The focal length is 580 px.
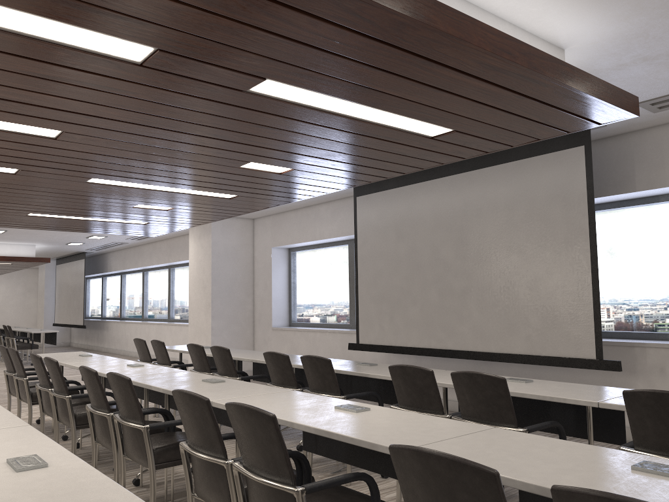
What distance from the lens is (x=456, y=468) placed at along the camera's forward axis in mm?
1487

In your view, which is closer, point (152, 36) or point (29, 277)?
point (152, 36)

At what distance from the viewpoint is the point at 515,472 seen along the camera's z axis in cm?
185

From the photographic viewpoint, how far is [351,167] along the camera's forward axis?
15.9ft

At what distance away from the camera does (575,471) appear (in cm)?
186

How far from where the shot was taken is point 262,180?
210 inches

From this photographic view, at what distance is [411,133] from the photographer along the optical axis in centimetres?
393

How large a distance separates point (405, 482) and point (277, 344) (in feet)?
28.1

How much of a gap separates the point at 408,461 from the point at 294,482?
75cm

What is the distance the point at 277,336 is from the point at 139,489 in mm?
5902

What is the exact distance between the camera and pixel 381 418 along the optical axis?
2.75 meters

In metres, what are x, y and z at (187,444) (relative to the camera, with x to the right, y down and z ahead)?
(-0.73, 0.96, 2.88)

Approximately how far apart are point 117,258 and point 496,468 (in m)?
16.2

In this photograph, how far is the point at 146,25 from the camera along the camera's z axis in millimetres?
2356

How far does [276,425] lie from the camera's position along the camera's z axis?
2182 mm

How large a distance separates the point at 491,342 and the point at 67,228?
610 centimetres

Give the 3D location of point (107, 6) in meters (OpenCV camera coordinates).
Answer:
(-0.86, -0.93, 2.19)

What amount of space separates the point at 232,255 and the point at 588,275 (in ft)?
22.2

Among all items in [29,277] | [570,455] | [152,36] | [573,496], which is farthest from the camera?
[29,277]

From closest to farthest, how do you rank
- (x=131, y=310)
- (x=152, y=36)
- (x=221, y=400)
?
(x=152, y=36)
(x=221, y=400)
(x=131, y=310)

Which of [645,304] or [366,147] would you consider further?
[645,304]

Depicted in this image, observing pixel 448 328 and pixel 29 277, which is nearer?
pixel 448 328

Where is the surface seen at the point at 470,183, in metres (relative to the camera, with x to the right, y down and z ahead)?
(1.46, -0.73, 6.25)
